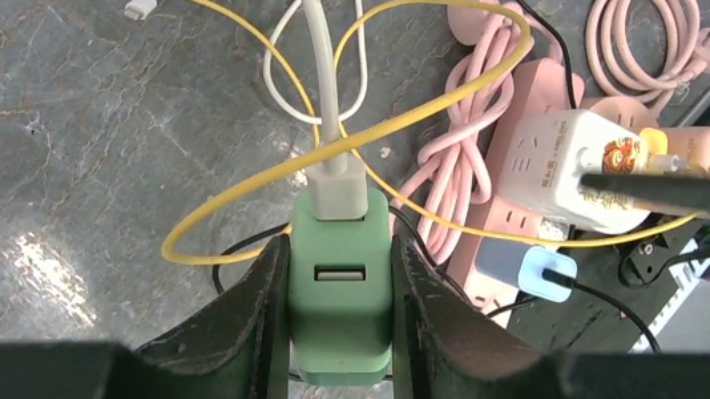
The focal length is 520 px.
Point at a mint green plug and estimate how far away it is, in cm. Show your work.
Pixel: (341, 290)
Edge pixels: (339, 221), (339, 385)
Span in the image = 385 − 221 = 164 px
Physical span ≈ 4.2 cm
Depth = focal length × physical span / span in the image = 520 × 4.2 / 164 = 13.3 cm
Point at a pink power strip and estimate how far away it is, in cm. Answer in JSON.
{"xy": [539, 80], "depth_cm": 34.4}
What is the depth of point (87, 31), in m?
0.263
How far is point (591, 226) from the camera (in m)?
0.305
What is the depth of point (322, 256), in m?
0.128
